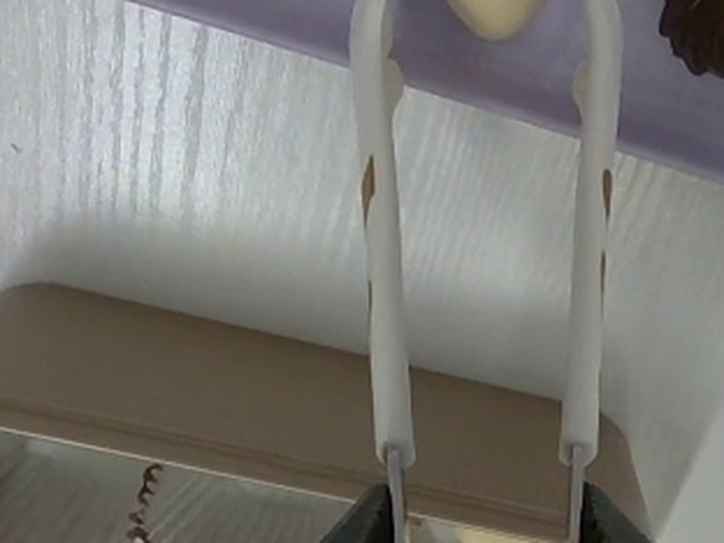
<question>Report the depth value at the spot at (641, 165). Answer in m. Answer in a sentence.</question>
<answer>The camera is separated from the spot at (641, 165) by 0.219 meters.</answer>
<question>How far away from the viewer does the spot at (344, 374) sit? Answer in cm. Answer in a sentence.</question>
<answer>The estimated depth of the spot at (344, 374) from the camera is 23.7 centimeters.</answer>
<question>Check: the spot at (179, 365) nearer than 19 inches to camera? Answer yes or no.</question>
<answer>yes</answer>
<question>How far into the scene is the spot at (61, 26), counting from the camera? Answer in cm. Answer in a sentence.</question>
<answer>Looking through the camera, the spot at (61, 26) is about 22.0 centimeters away.</answer>
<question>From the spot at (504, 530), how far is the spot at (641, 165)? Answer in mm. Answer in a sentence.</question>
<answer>Measured point to point, the spot at (504, 530) and the spot at (641, 165) are 94 millimeters apart.</answer>
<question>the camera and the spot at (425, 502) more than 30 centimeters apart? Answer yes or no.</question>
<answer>no</answer>
